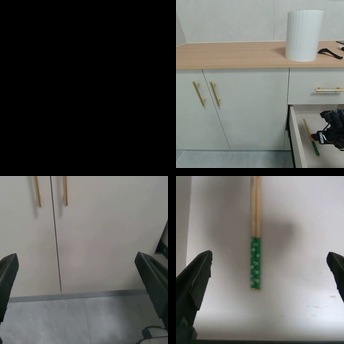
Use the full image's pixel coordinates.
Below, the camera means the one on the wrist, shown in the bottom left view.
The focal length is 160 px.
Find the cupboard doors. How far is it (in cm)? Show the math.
Pixel: (106, 233)
Endpoints: (56, 234), (160, 234)
Span in the image = 160 - 56 = 104 px
True span ≈ 40.7 cm
Depth = focal length · true span / span in the image = 160 · 40.7 / 104 = 62.6 cm
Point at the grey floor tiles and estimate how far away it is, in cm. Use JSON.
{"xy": [71, 321], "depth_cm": 81.4}
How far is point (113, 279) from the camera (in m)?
0.768
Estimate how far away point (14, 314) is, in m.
0.858
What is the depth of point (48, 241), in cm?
61.0
